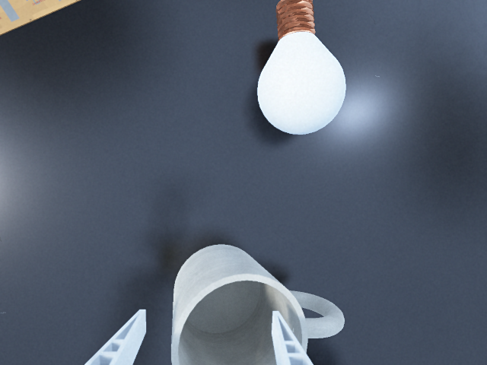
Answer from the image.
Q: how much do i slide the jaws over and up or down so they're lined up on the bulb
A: Shift 0.051 meters to the right and 0.125 meters up.
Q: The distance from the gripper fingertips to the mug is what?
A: About 0.075 meters from the mug.
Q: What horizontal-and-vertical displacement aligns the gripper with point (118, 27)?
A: Move 0.068 meters to the left and 0.164 meters up.
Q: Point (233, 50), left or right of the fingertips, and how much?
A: Best guess: 0.012 meters to the right.
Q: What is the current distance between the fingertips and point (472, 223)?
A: Something like 0.256 meters.
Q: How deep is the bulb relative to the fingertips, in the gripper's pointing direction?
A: The bulb is 0.049 meters ahead.
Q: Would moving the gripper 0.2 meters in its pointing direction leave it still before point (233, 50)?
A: No
